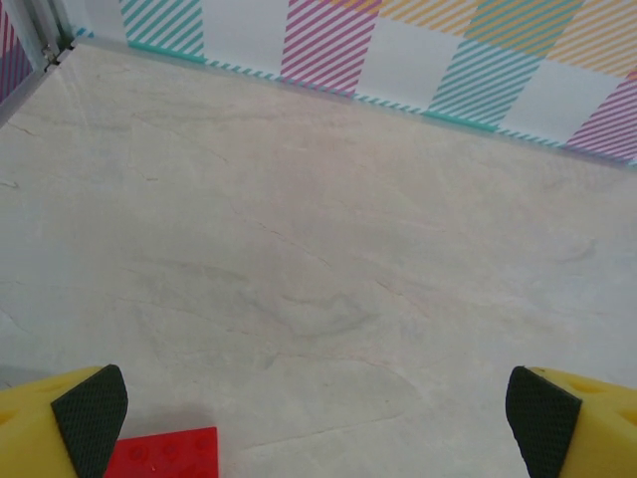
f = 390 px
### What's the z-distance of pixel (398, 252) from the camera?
0.321 metres

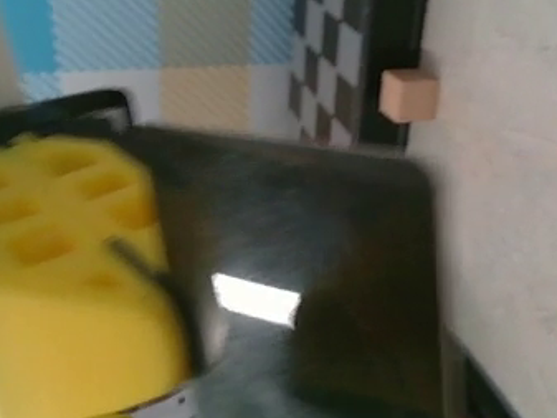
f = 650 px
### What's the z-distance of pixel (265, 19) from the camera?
0.630 metres

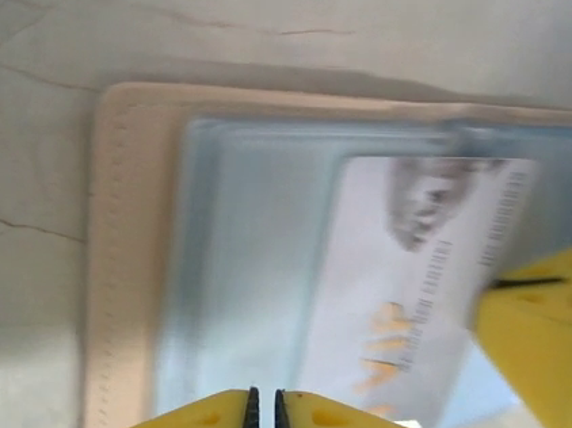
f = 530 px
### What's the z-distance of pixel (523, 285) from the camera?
0.137 metres

